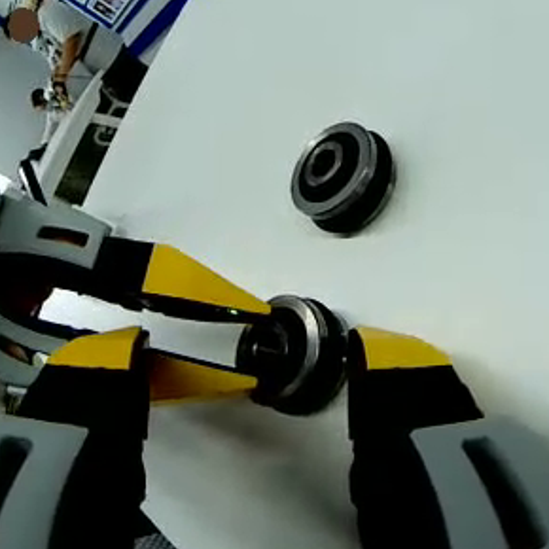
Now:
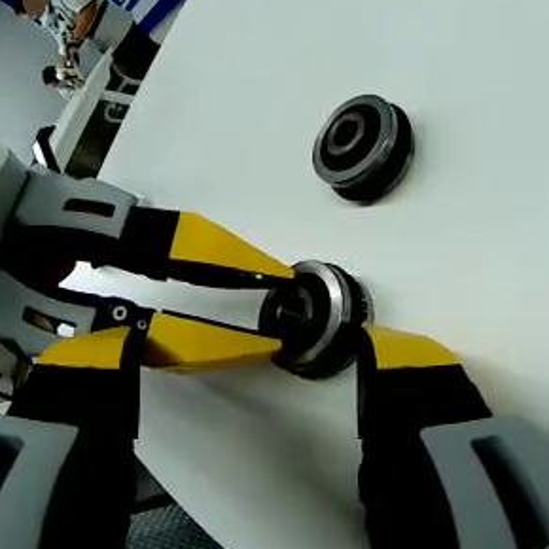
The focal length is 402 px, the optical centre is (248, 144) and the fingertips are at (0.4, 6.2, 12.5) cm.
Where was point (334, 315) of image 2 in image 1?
[311, 350]
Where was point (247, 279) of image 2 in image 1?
[222, 314]
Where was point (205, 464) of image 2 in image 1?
[186, 494]
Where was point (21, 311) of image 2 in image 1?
out of view
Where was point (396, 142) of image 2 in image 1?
[376, 171]
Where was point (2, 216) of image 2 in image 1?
out of view
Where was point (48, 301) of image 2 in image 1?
[21, 331]
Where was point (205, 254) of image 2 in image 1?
[178, 288]
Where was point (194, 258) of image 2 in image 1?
[166, 292]
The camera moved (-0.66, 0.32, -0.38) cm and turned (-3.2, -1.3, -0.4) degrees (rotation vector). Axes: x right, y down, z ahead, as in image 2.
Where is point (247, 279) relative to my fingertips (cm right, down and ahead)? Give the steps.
Same point in image 1: (222, 314)
Lens distortion: too large to triangulate
Estimated depth ≈ 14.1 cm
Right of the camera ≈ 0.0 cm
Down from the camera ≈ 4.9 cm
From the fingertips = (right, down, depth) − fingertips = (0.0, 4.9, 14.1) − (0.4, 6.2, 12.5) = (-0.4, -1.3, 1.6) cm
Between the fingers? no
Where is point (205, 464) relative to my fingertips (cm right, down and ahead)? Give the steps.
Same point in image 1: (186, 494)
Lens distortion: too large to triangulate
Estimated depth ≈ 14.2 cm
Right of the camera ≈ -2.0 cm
Down from the camera ≈ 14.9 cm
From the fingertips = (right, down, depth) − fingertips = (-2.0, 14.9, 14.2) − (0.4, 6.2, 12.5) = (-2.4, 8.7, 1.7) cm
Between the fingers? no
